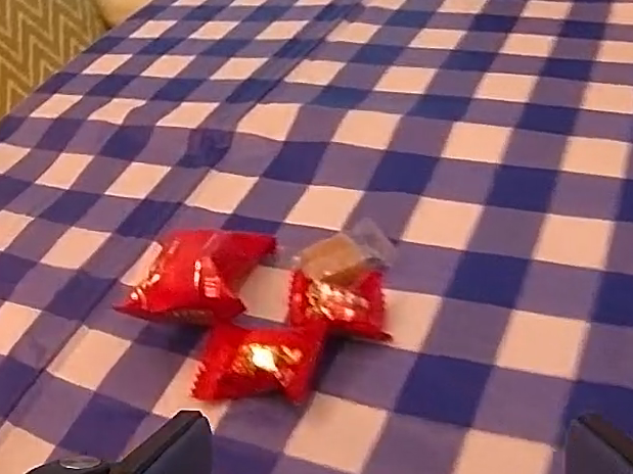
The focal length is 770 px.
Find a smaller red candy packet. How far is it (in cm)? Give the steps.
Location: (244, 359)
Endpoints: (258, 393), (259, 326)
Size in pixels = sqrt((259 - 258)^2 + (393 - 326)^2) = 67 px
Actual size ≈ 2.4 cm
Depth = focal length * actual size / size in pixels = 770 * 2.4 / 67 = 27.6 cm
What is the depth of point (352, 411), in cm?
25.7
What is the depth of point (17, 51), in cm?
106.6
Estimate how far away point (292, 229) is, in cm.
33.6
